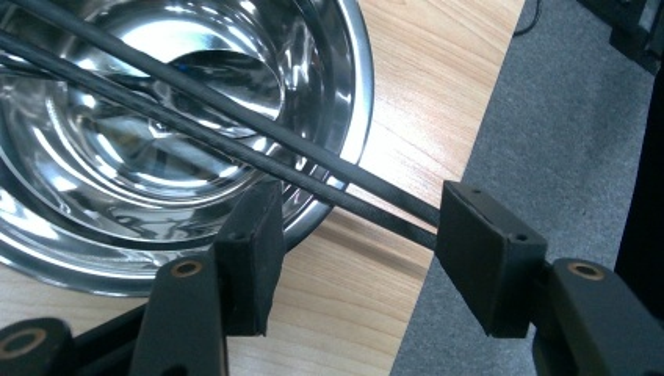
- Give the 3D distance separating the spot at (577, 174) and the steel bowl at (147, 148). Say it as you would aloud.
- One hundred twenty-four centimetres.
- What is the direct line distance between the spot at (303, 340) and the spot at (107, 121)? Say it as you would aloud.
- Thirteen centimetres.
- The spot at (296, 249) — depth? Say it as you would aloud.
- Sixteen centimetres.
